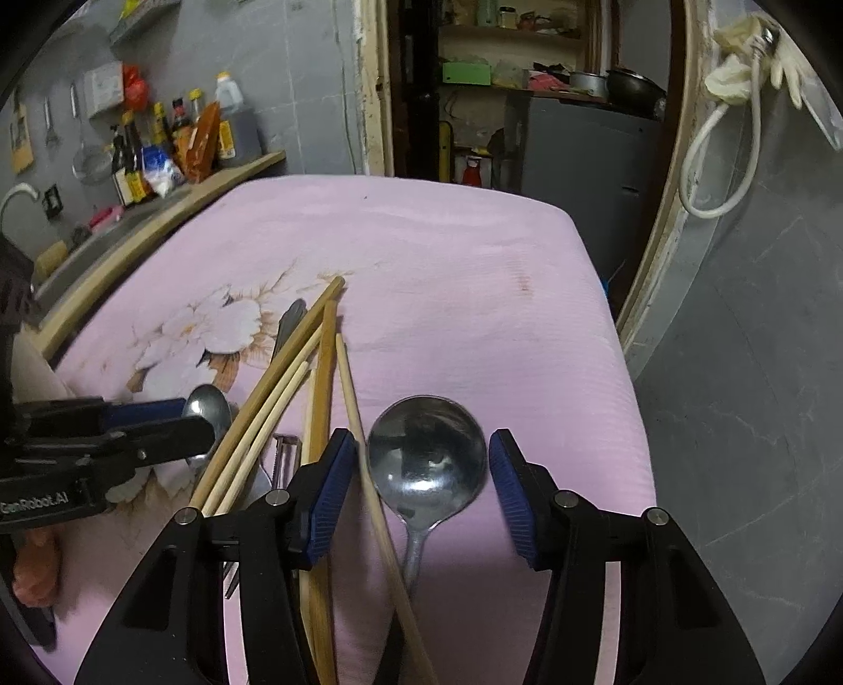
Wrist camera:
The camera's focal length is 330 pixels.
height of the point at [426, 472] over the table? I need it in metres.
0.022m.
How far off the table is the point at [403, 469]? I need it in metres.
0.022m.
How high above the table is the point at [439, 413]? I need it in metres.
0.030m.
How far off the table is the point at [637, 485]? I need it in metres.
0.000m.
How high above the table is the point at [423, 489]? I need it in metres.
0.019m.
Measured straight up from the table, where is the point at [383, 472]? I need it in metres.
0.019m.
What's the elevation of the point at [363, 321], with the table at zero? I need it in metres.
0.000m.
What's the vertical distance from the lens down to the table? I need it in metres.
0.124m.
